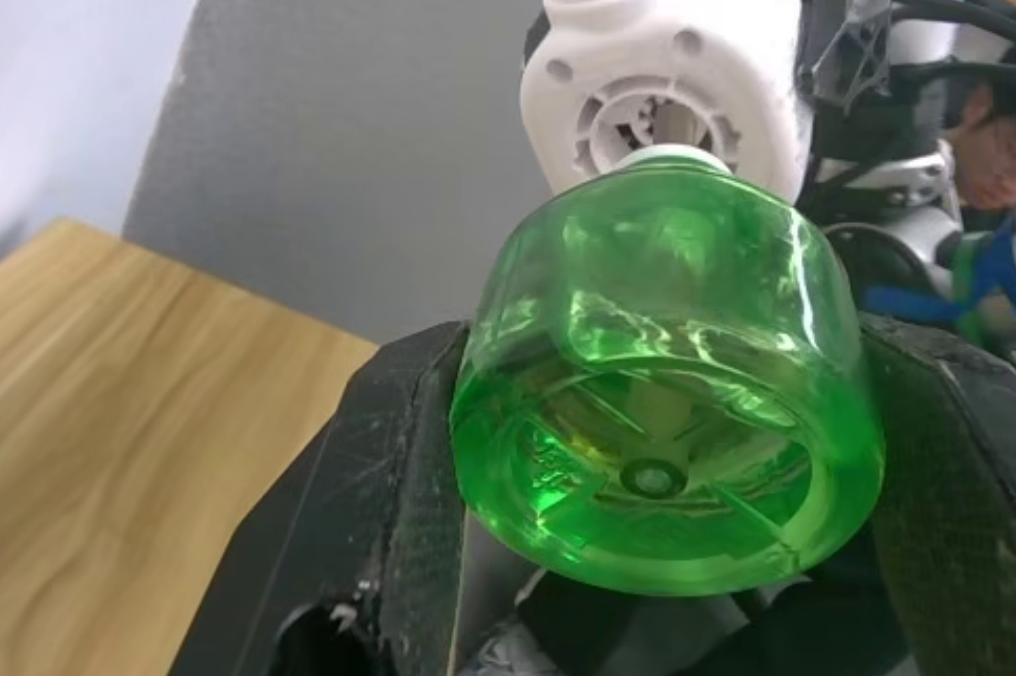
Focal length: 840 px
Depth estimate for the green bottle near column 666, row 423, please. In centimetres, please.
Approximately 8.4 centimetres
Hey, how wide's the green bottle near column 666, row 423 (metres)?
Approximately 0.042 metres
